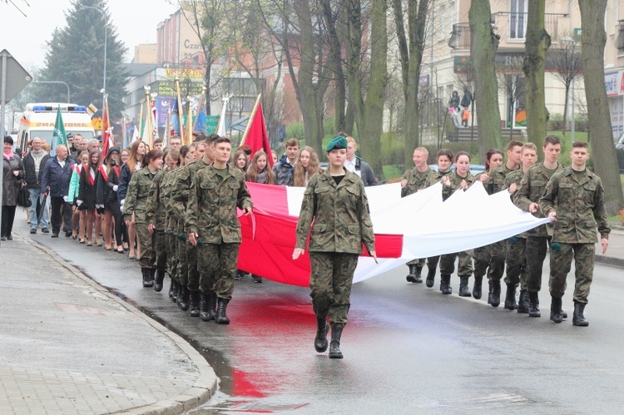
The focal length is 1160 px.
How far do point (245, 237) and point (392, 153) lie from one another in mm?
39362

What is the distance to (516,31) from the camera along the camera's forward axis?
199 feet

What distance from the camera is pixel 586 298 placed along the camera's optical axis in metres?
12.1

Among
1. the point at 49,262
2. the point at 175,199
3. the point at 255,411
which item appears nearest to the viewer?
the point at 255,411

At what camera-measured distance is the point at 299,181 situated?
15391 millimetres

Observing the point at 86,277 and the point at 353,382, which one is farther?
the point at 86,277

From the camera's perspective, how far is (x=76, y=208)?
23797 mm

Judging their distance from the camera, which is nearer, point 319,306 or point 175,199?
point 319,306

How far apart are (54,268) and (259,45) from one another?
40.5m

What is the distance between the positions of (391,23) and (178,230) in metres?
30.9

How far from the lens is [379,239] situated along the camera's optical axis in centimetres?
1316

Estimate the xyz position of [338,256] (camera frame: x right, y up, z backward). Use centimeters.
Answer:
(23, -43, -1023)

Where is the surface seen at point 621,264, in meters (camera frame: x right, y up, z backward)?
(5.35, -0.98, -20.02)

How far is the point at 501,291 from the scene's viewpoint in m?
15.2

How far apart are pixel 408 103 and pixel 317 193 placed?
28.4m

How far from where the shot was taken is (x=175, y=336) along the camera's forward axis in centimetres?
1079

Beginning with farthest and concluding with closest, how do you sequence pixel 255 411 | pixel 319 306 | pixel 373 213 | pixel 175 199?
1. pixel 373 213
2. pixel 175 199
3. pixel 319 306
4. pixel 255 411

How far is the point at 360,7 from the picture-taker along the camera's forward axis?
127ft

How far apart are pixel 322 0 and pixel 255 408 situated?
3204 cm

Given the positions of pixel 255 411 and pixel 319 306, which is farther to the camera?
pixel 319 306

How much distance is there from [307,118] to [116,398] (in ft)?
120

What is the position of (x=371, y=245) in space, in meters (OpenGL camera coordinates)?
(0.53, -0.34, -10.27)

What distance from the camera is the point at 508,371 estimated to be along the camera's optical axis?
944 cm
